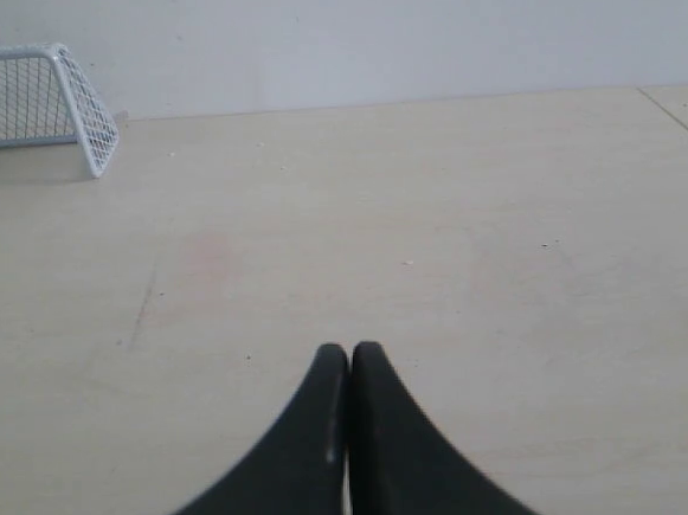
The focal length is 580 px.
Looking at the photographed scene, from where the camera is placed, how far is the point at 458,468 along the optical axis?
0.247 feet

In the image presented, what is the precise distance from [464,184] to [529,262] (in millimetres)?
122

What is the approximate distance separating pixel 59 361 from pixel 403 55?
46.9 centimetres

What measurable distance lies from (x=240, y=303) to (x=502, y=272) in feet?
0.615

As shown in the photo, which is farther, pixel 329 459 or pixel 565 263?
pixel 565 263

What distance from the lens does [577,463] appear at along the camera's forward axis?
0.974ft

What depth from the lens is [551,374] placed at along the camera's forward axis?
13.48 inches

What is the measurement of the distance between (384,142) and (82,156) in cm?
31.8

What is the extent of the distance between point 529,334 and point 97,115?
1.522ft

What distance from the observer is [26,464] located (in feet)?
1.048

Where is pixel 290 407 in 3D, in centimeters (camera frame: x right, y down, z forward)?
(-0.8, 2.3, 9.0)

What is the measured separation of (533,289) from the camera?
403 millimetres

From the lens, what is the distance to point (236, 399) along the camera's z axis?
34.4cm

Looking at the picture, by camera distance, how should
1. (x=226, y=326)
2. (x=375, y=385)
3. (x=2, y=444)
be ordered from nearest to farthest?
(x=375, y=385) → (x=2, y=444) → (x=226, y=326)

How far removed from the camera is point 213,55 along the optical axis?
64.5 cm

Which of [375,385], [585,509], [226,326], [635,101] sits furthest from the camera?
[635,101]

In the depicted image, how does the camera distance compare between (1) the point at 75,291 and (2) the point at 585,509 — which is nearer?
(2) the point at 585,509

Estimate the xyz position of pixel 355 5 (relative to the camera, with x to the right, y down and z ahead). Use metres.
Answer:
(0.013, -0.270, 0.615)

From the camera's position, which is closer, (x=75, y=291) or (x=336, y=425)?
(x=336, y=425)

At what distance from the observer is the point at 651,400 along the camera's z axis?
323mm

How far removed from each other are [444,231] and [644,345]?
6.56 inches

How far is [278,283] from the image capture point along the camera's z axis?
42.7 centimetres

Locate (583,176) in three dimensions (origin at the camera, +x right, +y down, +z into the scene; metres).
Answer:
(0.214, -0.072, 0.519)
